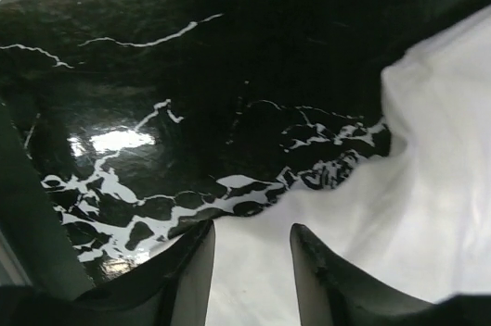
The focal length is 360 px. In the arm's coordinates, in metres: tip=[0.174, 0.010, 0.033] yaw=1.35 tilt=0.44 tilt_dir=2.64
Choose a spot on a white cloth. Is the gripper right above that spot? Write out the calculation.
White cloth: at (447, 217)
Going straight down, the gripper lands at: (245, 204)
Error right in the image ≈ 0.109 m
Error up in the image ≈ -0.015 m
Image right, in the arm's axes = (cos(yaw), sin(yaw)) = (cos(1.35), sin(1.35)) = (0.219, 0.976)
Image up, in the arm's axes = (-sin(yaw), cos(yaw)) = (-0.976, 0.219)
Move = error right × image right + error up × image up = 0.109 × (0.219, 0.976) + (-0.015) × (-0.976, 0.219) = (0.039, 0.103) m
Goal = tip + move = (0.174, 0.010) + (0.039, 0.103) = (0.213, 0.113) m
Length of the move = √(0.039² + 0.103²) = 0.110 m
Lined up (within 0.02 m)? 0.110 ≥ 0.02, so no
